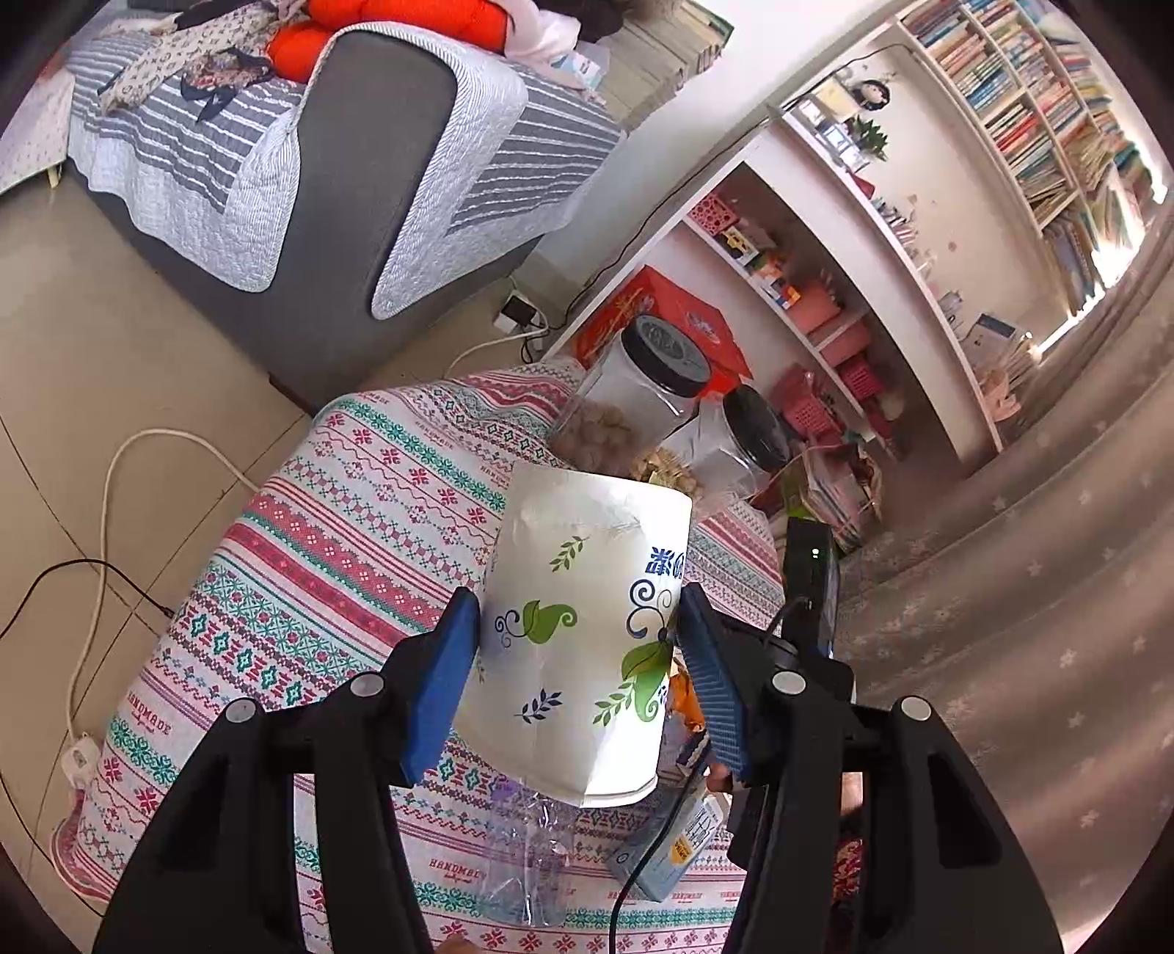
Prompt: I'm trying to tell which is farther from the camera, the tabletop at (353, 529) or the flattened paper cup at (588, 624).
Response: The tabletop

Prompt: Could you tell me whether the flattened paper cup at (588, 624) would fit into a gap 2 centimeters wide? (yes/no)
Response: No

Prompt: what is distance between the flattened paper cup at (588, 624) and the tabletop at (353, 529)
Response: 24.7 centimeters

